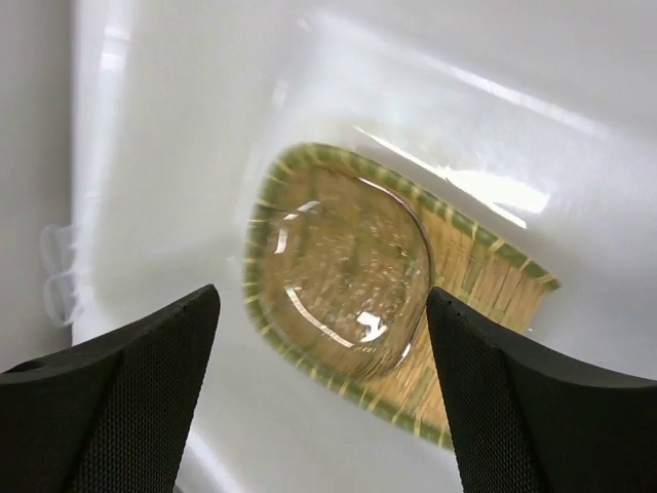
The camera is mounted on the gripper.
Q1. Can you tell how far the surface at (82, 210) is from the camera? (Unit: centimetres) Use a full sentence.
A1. The surface at (82, 210) appears at a camera distance of 59.9 cm.

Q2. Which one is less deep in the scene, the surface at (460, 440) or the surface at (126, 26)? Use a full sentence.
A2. Of the surface at (460, 440) and the surface at (126, 26), the one in front from the camera's view is the surface at (460, 440).

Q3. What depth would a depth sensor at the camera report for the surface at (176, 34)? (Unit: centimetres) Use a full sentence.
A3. The picture puts the surface at (176, 34) at a depth of 42.4 cm.

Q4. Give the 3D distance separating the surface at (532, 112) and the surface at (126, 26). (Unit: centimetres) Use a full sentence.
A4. Going straight from the surface at (532, 112) to the surface at (126, 26) covers 47.3 cm.

